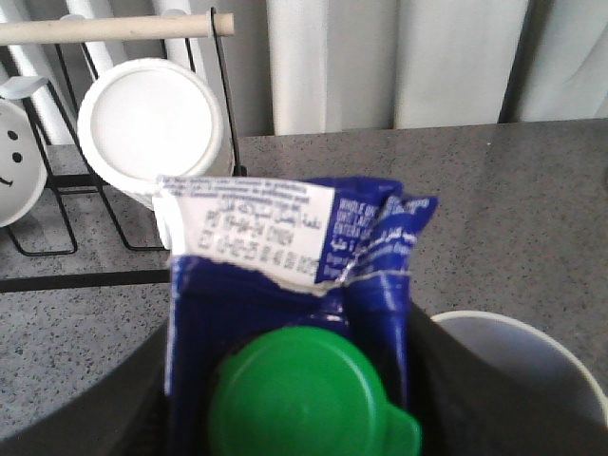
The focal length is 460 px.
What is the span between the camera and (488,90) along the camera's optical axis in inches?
18.93

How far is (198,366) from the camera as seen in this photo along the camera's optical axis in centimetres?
8.3

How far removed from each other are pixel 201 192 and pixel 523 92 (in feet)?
1.614

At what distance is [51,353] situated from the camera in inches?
12.32

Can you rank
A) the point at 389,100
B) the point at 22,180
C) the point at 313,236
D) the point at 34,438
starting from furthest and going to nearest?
1. the point at 389,100
2. the point at 22,180
3. the point at 313,236
4. the point at 34,438

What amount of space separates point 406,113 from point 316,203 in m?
0.457

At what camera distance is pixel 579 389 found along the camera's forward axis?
0.195m

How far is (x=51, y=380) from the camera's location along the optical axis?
299 mm

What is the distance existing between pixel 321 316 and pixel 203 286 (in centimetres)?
2.5

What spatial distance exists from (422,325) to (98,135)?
0.199 meters

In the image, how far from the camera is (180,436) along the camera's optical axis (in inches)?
3.23

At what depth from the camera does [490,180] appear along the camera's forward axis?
432 millimetres

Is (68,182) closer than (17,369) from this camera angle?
No

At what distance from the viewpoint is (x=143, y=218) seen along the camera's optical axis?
15.87 inches

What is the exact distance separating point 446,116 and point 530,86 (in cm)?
8.8

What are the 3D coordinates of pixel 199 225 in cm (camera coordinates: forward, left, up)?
(8.2, 1.8, -0.3)

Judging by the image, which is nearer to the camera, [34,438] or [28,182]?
[34,438]

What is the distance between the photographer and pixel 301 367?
0.260ft

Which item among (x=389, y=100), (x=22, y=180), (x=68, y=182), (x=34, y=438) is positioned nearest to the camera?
(x=34, y=438)

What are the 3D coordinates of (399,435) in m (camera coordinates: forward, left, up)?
(0.080, -0.016, -0.039)

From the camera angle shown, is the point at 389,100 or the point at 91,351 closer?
the point at 91,351

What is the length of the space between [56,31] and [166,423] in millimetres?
281

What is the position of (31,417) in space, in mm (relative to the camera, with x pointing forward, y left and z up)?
(281, 163, -126)
